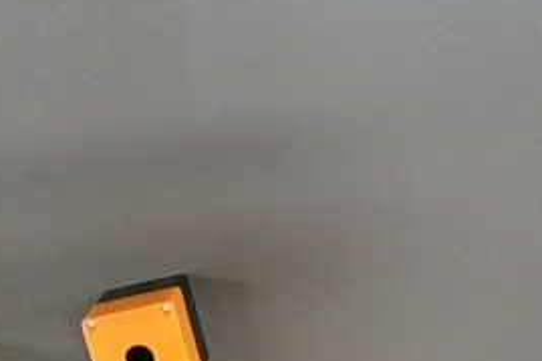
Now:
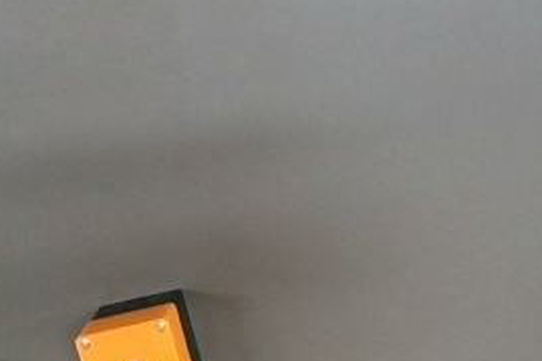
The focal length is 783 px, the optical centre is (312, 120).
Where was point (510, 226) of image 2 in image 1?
[514, 212]
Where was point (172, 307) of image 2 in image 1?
[177, 291]
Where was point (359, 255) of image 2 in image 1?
[363, 240]
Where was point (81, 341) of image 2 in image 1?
[87, 324]
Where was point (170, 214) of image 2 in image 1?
[175, 199]
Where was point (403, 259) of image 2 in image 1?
[408, 244]
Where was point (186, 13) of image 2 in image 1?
out of view
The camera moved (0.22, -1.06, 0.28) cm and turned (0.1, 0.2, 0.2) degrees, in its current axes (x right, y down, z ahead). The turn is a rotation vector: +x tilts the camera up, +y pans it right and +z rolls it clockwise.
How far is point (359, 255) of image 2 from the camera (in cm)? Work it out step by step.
Same point in image 1: (363, 240)
Lens distortion: small
Without the rotation = (363, 240) rotated by (-0.1, -0.2, -0.2) degrees = (361, 241)
Disparity in y = 241 - 255 = -14 px
Pixels from centre = 241 - 120 = 121 px
Depth = (focal length × move down - pixels from centre × move ahead) / disparity = (783 × (-1.06) - 121 × 0.28) / (-14) = (-829.98 - 33.88) / (-14) = -863.86 / (-14) = 61.7 cm
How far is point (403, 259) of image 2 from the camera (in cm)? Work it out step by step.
Same point in image 1: (408, 244)
Lens distortion: small
Without the rotation = (408, 244) rotated by (-0.1, -0.2, -0.2) degrees = (406, 245)
Disparity in y = 245 - 259 = -14 px
Pixels from centre = 245 - 120 = 125 px
Depth = (focal length × move down - pixels from centre × move ahead) / disparity = (783 × (-1.06) - 125 × 0.28) / (-14) = (-829.98 - 35) / (-14) = -864.98 / (-14) = 61.8 cm
